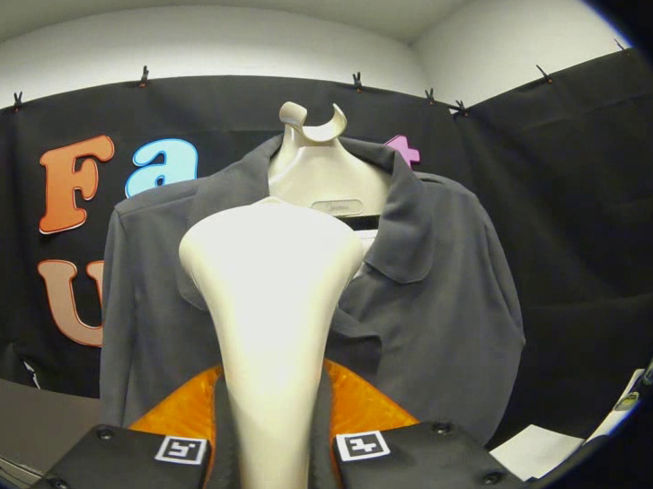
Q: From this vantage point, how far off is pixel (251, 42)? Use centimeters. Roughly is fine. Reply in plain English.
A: Measured from the camera, pixel (251, 42) is 136 cm away.
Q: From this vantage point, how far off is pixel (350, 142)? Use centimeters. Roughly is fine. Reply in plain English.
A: Measured from the camera, pixel (350, 142) is 32 cm away.
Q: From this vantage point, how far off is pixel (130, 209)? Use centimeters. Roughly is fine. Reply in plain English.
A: Measured from the camera, pixel (130, 209) is 22 cm away.
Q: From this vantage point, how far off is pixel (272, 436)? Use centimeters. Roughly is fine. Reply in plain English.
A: Measured from the camera, pixel (272, 436) is 9 cm away.
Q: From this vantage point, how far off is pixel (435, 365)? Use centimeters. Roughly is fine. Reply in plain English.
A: Measured from the camera, pixel (435, 365) is 26 cm away.
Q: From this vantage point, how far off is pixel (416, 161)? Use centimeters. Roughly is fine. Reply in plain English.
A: Measured from the camera, pixel (416, 161) is 109 cm away.
